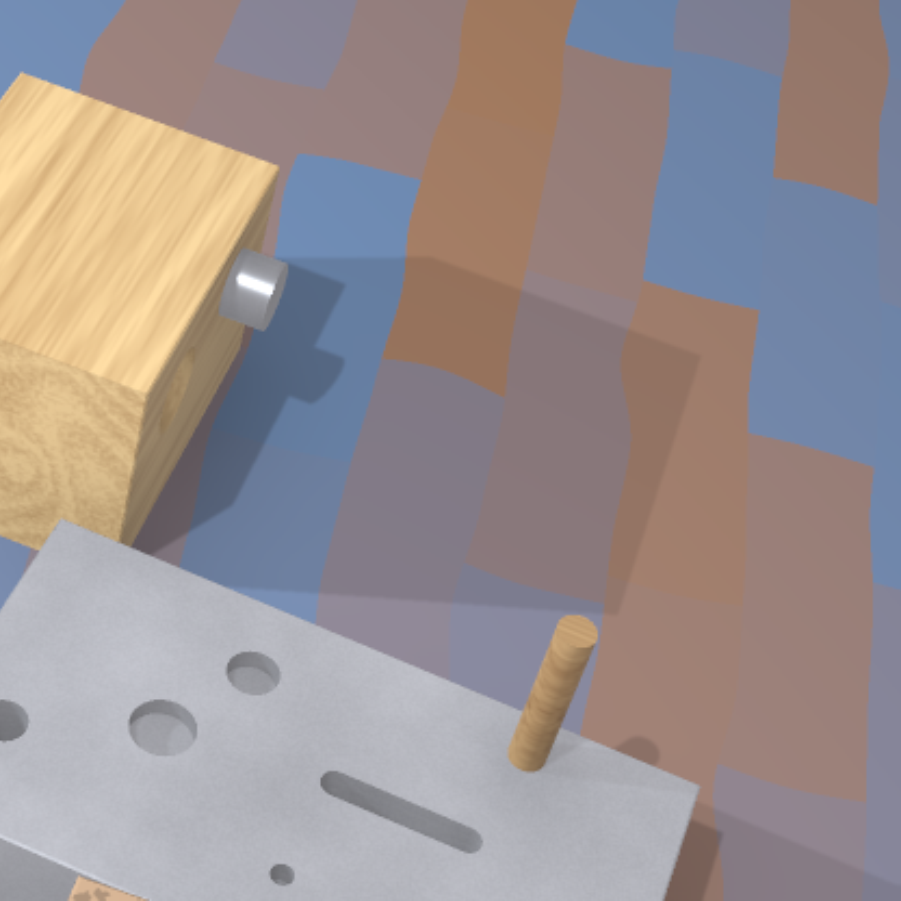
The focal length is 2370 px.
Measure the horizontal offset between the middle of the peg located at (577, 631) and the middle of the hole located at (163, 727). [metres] 0.08 meters
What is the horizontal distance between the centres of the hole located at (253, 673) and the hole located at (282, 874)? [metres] 0.05 meters
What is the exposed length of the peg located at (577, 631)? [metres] 0.04 meters
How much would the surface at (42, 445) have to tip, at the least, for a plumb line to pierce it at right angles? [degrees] 90°
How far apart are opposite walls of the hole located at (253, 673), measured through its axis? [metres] 0.01 meters
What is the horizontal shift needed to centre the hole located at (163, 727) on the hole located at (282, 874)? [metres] 0.04 meters
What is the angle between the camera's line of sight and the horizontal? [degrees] 45°
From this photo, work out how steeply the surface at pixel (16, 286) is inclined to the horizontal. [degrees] 0°
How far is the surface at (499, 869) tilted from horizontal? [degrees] 0°
